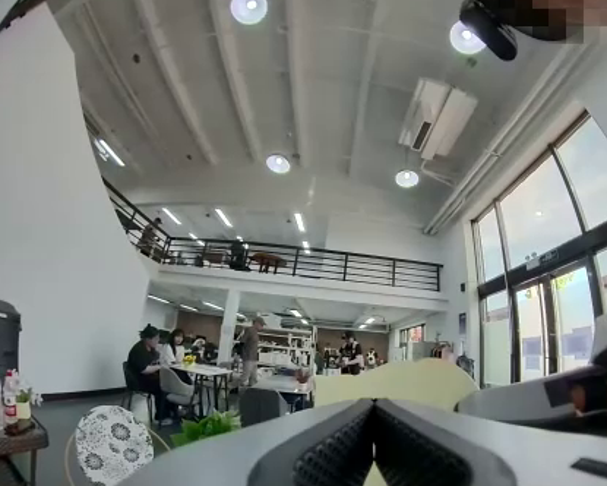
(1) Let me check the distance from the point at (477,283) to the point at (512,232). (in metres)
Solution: 1.38
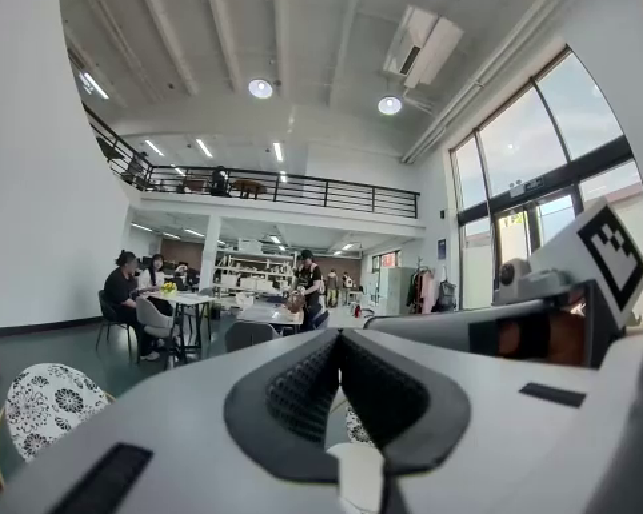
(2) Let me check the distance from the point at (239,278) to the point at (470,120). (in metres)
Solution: 6.26
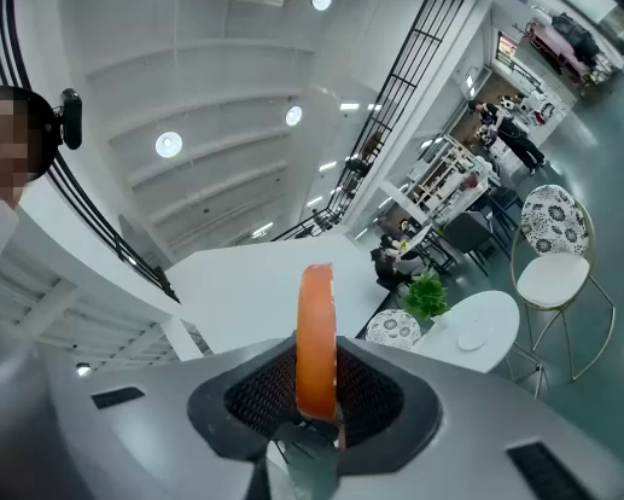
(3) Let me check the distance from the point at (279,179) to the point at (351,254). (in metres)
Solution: 4.77
